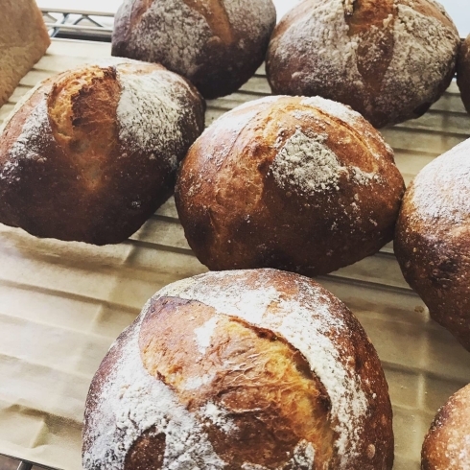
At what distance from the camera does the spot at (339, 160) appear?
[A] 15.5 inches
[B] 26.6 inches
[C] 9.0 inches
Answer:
B
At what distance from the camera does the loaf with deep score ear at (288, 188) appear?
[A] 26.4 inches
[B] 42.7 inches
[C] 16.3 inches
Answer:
A
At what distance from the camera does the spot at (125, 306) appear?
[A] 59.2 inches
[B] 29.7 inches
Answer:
B
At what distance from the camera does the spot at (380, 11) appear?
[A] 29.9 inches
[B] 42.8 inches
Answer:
A
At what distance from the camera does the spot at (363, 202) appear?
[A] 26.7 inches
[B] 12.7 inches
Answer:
A
